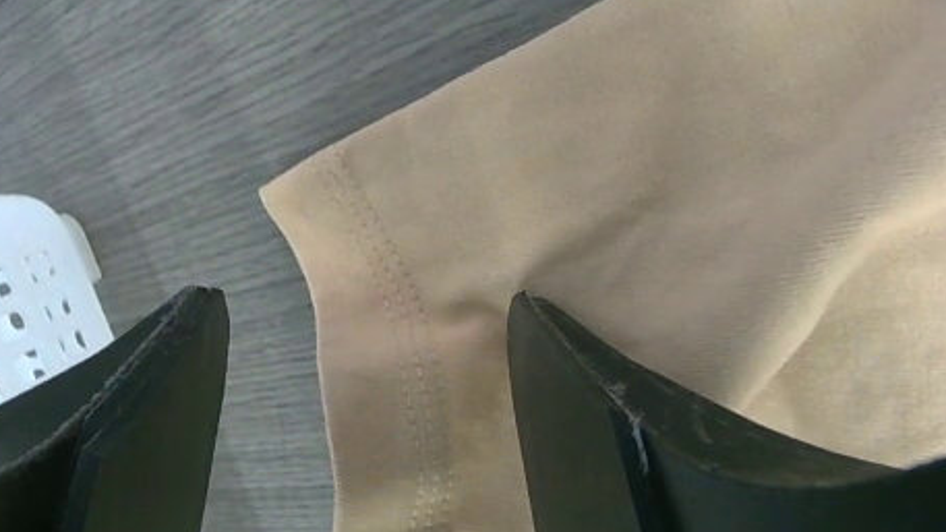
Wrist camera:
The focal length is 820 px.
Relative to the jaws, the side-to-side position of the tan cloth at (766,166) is 60 mm to the right.
